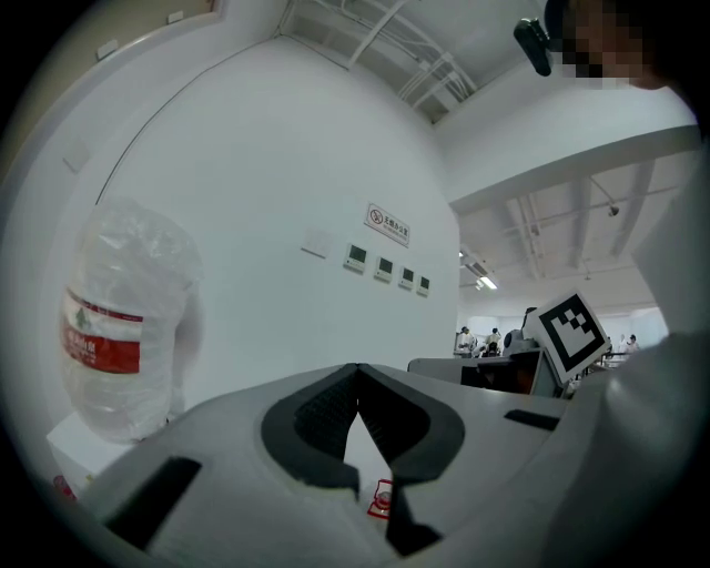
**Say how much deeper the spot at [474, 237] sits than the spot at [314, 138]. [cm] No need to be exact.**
259 centimetres.

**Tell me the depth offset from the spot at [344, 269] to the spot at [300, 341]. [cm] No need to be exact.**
-10 centimetres.

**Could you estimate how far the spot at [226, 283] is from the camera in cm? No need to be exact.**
39 centimetres.

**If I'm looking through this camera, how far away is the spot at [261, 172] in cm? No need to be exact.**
45 centimetres.

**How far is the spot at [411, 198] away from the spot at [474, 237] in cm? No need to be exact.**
331 centimetres.

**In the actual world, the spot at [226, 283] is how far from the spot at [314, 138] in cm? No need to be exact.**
66 centimetres.

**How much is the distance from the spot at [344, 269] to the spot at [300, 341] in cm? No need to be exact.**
28 centimetres.

